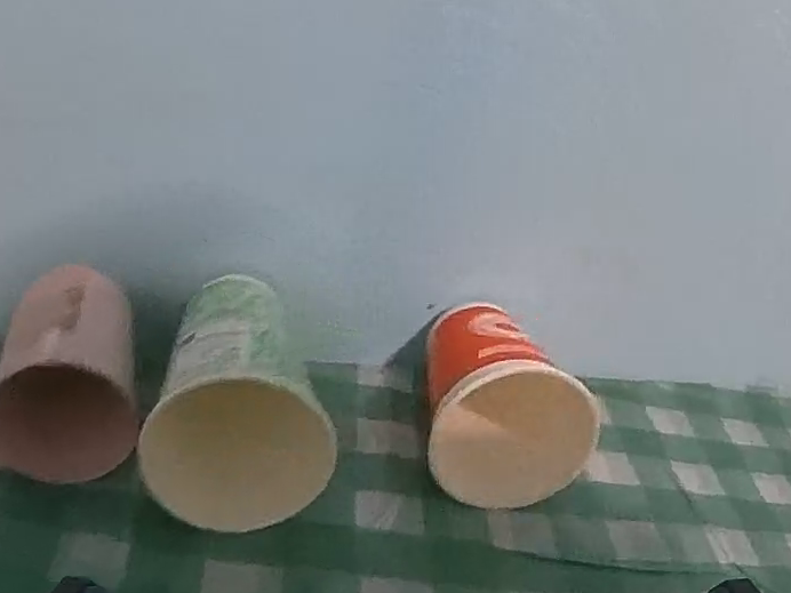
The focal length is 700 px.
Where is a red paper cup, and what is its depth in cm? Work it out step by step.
Location: (512, 434)
Edge pixels: (430, 406), (597, 406)
Span in pixels = 597 − 430 = 167 px
Physical span ≈ 8.5 cm
Depth = focal length × physical span ÷ span in pixels = 700 × 8.5 ÷ 167 = 35.6 cm
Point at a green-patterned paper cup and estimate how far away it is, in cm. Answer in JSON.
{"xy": [239, 445], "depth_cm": 31.2}
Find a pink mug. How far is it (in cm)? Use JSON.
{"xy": [49, 414], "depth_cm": 31.7}
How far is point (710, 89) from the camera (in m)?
0.364
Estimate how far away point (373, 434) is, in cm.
39.6
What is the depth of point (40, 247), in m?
0.358
